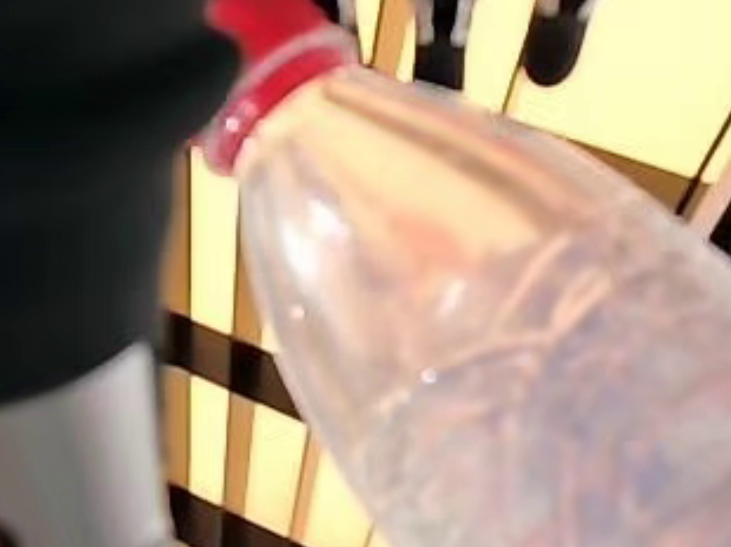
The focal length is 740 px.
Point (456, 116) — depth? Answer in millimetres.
about 109 millimetres
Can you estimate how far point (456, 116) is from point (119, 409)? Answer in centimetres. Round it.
about 6 centimetres
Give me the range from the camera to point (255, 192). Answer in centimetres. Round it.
about 11 centimetres
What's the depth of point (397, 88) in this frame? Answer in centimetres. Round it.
about 11 centimetres
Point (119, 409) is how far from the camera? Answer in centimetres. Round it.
about 8 centimetres
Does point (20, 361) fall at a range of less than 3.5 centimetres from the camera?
no
